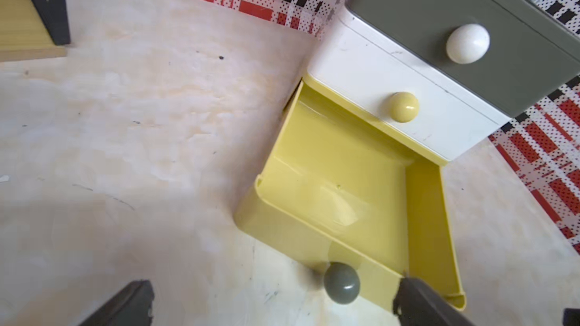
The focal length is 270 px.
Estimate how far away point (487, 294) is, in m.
0.319
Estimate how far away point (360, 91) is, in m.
0.280
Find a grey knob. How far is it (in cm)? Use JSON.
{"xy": [339, 280], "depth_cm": 20.8}
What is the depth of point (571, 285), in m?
0.404
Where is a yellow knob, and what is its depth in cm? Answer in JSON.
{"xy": [402, 105], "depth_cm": 25.7}
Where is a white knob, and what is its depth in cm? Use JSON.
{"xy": [468, 41], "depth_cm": 20.9}
